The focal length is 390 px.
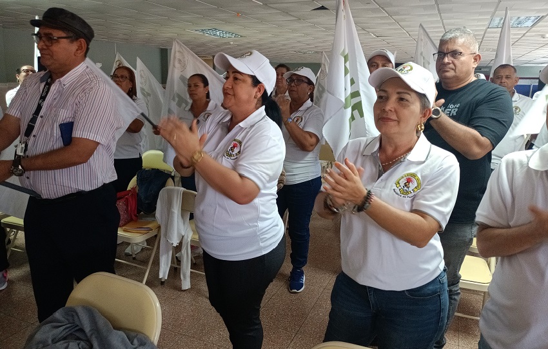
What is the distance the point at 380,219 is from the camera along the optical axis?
1.17 meters

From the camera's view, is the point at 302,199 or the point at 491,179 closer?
the point at 491,179

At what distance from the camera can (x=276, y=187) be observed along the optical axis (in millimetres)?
1772

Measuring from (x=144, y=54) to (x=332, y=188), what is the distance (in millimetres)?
13698

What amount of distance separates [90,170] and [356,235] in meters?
1.20

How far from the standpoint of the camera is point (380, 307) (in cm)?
130

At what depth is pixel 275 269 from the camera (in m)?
1.69

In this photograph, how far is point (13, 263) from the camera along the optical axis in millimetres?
3240

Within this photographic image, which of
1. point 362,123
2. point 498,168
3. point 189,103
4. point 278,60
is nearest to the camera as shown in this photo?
point 498,168

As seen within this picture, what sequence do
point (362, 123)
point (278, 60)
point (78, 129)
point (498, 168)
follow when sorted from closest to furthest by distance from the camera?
1. point (498, 168)
2. point (78, 129)
3. point (362, 123)
4. point (278, 60)

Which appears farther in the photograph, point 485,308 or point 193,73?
point 193,73

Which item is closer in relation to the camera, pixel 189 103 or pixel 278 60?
pixel 189 103

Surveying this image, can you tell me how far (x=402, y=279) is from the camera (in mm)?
1264

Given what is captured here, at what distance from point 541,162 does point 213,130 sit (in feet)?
3.94

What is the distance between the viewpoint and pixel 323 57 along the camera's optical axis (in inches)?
126

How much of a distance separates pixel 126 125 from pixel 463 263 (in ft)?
7.07

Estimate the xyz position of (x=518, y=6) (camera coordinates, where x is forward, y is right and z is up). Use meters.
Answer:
(5.72, 3.59, 2.46)

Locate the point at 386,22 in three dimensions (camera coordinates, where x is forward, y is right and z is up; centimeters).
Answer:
(725, 210, 282)

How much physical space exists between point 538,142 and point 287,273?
2.28 meters

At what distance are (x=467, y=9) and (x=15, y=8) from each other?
7605 millimetres

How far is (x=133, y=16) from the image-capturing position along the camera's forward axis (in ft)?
24.0

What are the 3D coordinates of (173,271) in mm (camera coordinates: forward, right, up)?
(3199, -824, -800)

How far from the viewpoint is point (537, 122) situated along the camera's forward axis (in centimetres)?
352
